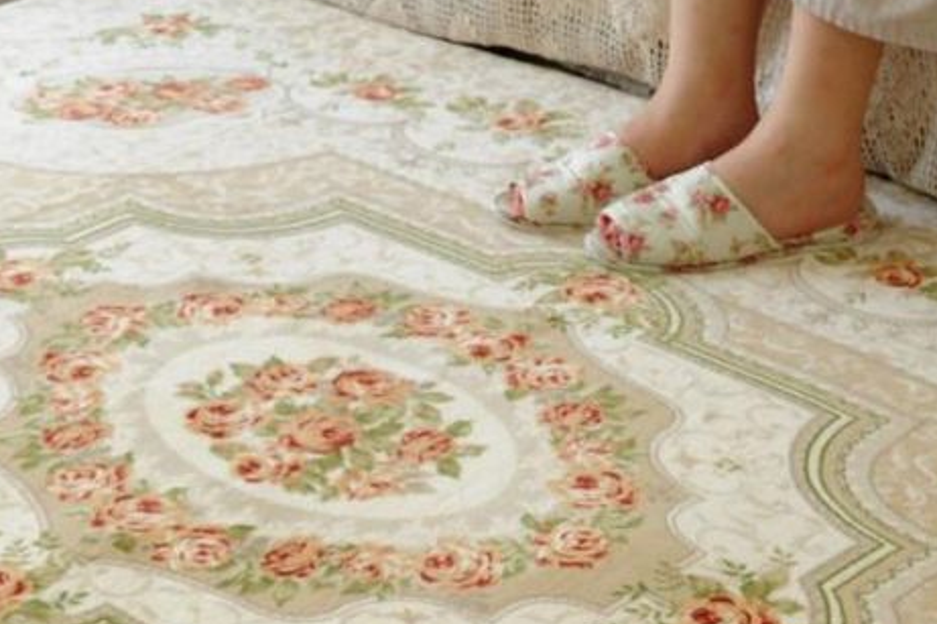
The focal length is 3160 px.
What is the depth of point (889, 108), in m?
2.668
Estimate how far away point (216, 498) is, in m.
2.263
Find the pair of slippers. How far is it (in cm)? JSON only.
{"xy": [651, 214], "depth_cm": 254.6}
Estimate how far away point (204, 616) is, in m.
2.150
